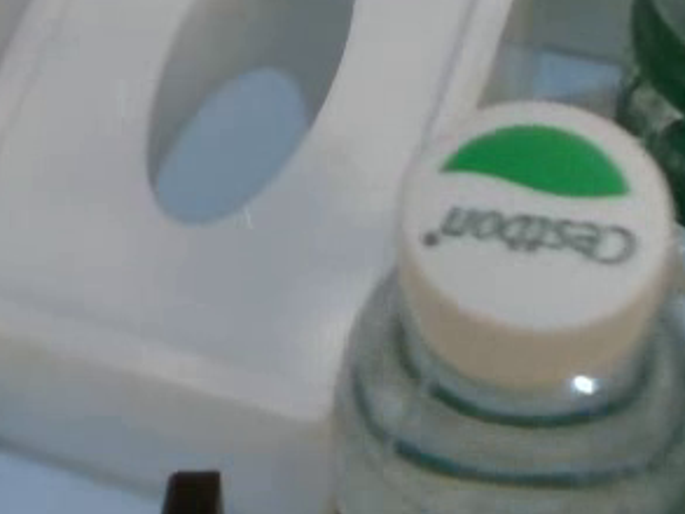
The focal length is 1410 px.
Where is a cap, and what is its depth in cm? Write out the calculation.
Position in the image: (538, 220)
Edge pixels: (536, 103), (536, 389)
Size in pixels = 389 - 103 = 286 px
Real size ≈ 3.4 cm
Distance from the camera = focal length · real size / size in pixels = 1410 · 3.4 / 286 = 16.8 cm
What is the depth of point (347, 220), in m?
0.294
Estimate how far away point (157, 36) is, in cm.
32.4
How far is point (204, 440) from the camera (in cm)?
30.2
